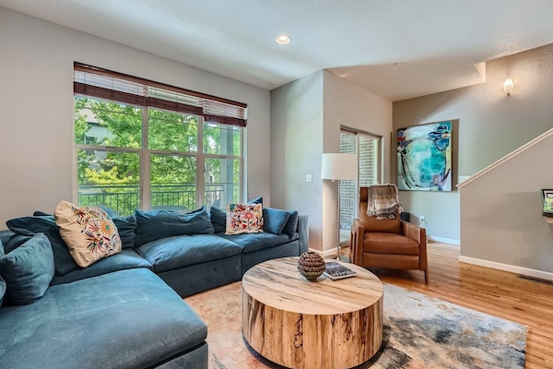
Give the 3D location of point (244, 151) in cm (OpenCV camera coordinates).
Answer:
(-52, -54, 425)

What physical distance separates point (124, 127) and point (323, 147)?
102 inches

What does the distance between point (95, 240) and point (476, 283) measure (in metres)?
3.74

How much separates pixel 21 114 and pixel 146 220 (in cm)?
150

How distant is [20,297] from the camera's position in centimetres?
140

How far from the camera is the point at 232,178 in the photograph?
4.20m

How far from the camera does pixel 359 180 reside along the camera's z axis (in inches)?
187

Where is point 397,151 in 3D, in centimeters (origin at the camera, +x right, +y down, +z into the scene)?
(240, -65, 513)

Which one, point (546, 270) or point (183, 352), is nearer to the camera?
point (183, 352)

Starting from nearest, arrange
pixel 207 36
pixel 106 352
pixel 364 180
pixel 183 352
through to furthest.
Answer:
1. pixel 106 352
2. pixel 183 352
3. pixel 207 36
4. pixel 364 180

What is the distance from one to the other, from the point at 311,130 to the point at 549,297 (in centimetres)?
315

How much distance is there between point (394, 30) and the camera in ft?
8.98

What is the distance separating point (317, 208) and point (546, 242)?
2608 millimetres

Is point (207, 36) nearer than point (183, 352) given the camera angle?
No

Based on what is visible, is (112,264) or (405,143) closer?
(112,264)

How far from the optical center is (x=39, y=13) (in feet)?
8.13

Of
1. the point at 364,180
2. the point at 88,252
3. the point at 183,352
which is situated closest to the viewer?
the point at 183,352

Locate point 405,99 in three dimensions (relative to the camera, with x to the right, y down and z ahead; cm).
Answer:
(251, -166, 506)

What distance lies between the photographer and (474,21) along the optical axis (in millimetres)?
2580

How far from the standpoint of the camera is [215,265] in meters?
2.61

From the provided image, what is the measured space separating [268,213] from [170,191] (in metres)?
1.36

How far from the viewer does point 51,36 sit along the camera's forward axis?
8.59 feet

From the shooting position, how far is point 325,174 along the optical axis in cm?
351
